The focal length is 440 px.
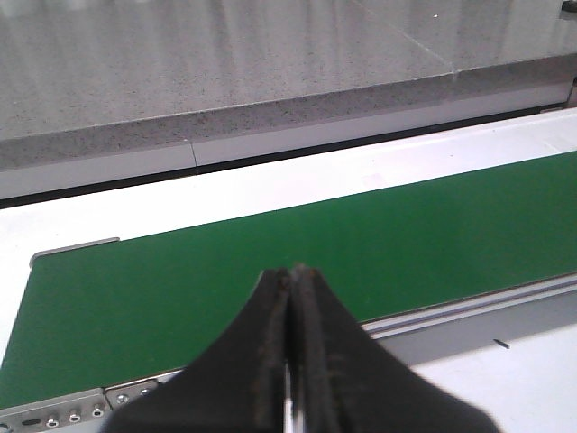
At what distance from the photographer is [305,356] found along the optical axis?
73 mm

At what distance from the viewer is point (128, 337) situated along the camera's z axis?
1.082 ft

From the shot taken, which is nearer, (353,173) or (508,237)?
(508,237)

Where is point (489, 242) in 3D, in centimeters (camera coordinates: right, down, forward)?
(17.2, 3.9, 38.2)

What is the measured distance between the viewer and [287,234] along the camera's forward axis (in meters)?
0.41

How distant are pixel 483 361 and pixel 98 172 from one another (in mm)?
500

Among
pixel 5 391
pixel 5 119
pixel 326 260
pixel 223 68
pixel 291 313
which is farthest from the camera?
pixel 223 68

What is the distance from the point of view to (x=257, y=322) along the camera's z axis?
0.08 metres

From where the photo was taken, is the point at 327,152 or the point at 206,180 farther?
the point at 327,152

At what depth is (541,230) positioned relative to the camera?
0.39 m

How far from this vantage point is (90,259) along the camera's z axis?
0.40m

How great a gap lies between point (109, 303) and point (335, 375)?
1.106 ft

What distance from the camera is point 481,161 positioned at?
0.61 meters

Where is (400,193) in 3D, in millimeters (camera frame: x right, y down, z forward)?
(112, -3, 446)

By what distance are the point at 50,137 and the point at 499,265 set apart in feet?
1.67

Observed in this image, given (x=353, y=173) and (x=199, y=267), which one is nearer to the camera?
(x=199, y=267)

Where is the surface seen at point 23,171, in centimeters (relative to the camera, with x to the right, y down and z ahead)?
(-33.7, -3.1, 56.6)

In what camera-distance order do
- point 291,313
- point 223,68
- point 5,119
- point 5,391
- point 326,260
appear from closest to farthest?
point 291,313, point 5,391, point 326,260, point 5,119, point 223,68

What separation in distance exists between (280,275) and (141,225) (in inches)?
18.71

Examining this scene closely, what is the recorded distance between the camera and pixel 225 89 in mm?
613

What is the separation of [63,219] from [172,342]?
31.3 centimetres

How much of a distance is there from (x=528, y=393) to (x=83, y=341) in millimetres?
342

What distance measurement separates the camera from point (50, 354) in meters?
0.32
